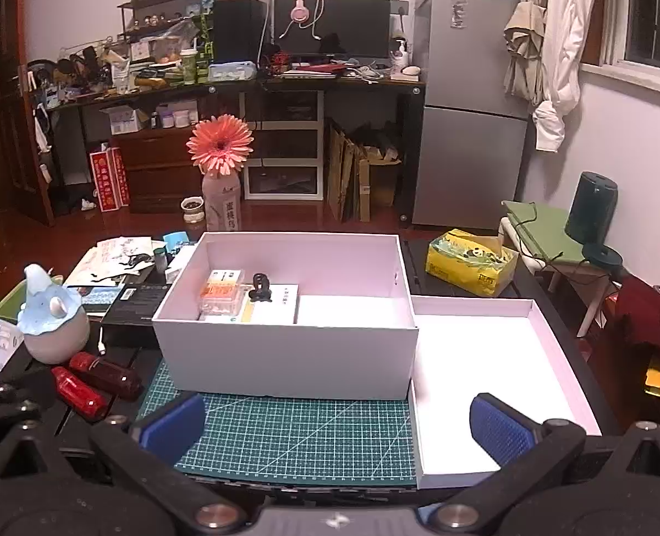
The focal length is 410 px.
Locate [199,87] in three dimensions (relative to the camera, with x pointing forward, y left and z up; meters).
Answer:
(1.788, 0.633, 0.888)

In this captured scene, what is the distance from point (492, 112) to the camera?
5.406ft

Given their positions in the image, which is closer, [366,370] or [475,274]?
[366,370]

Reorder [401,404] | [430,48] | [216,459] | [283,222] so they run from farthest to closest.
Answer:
1. [283,222]
2. [430,48]
3. [401,404]
4. [216,459]

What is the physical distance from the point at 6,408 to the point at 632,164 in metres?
1.471

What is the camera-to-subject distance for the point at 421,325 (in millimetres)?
583

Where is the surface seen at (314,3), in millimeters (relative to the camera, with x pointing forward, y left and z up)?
(1809, 84, 1385)

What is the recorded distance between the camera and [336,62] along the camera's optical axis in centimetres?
186.9

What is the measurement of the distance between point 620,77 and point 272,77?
1388 mm

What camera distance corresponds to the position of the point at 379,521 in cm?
5.2

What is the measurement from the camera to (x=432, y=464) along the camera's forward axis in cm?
38.7

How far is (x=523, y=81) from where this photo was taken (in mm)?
1420

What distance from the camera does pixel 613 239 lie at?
3.786 feet

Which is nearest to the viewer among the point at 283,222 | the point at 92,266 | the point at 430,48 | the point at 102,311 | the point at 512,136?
the point at 102,311

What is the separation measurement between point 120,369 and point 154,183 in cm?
187.3

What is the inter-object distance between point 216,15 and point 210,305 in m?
1.661

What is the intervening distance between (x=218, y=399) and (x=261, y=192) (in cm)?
195.8

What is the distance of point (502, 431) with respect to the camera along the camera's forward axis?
10.3cm

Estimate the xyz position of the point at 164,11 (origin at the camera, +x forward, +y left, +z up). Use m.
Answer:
(1.885, 0.948, 1.496)

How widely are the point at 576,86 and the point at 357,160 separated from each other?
3.428 ft

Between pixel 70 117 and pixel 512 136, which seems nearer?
pixel 512 136

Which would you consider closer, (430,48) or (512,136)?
(430,48)

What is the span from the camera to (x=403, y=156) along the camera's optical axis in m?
2.026
